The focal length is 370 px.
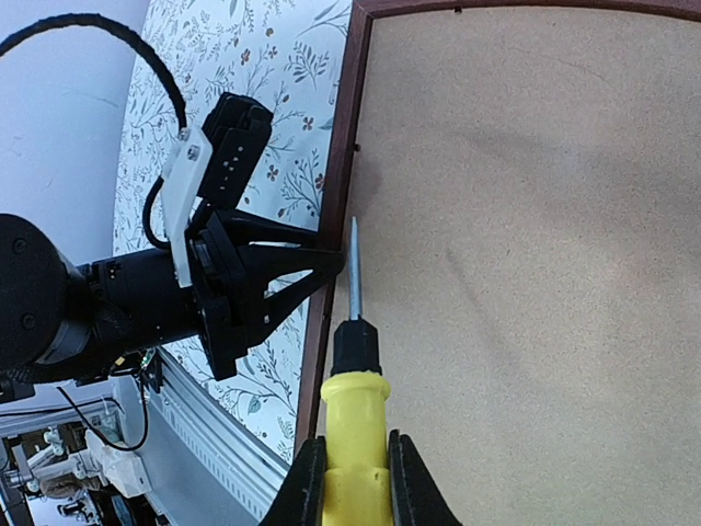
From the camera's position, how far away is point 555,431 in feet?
0.56

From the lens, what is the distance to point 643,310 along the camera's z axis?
5.55 inches

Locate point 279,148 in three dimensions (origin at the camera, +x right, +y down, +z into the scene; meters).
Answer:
(-0.060, -0.094, 0.297)

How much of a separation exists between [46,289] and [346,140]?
198 mm

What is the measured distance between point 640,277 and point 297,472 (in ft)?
0.55

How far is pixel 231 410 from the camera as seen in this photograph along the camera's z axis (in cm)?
38.1

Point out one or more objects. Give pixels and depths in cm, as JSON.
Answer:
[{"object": "screwdriver", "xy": [353, 411], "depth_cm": 8.7}, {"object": "backing board", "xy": [526, 274], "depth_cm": 17.9}]

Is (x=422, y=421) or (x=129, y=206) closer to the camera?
(x=422, y=421)

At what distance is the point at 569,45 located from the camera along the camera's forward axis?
0.502 feet

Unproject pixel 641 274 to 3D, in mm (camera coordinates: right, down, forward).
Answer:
(138, 6, 141)

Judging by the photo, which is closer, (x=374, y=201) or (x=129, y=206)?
(x=374, y=201)

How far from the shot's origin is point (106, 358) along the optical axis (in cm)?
16.7

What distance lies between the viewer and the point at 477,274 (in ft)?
0.64

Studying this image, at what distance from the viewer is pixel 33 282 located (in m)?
0.10

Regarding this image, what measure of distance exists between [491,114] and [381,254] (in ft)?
0.35

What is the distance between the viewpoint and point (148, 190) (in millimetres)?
483

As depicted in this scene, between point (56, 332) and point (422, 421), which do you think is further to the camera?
point (422, 421)

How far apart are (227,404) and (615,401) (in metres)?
0.38
